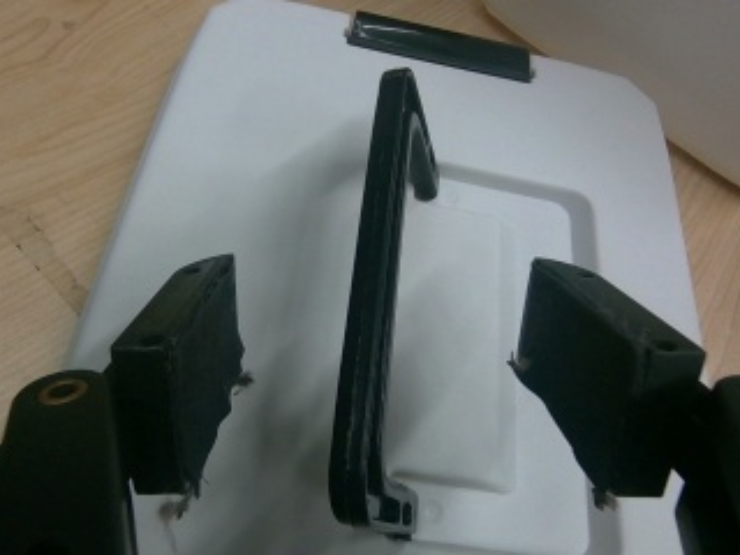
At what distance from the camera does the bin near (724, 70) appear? Approx. 19.0 centimetres.
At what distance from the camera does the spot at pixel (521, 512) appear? Approx. 13.3 centimetres.
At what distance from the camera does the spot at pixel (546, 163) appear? Approx. 18.0 centimetres.
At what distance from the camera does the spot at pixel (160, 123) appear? Approx. 16.2 centimetres.
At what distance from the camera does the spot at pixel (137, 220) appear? Approx. 14.6 centimetres.
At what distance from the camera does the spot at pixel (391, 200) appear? Approx. 10.9 centimetres.
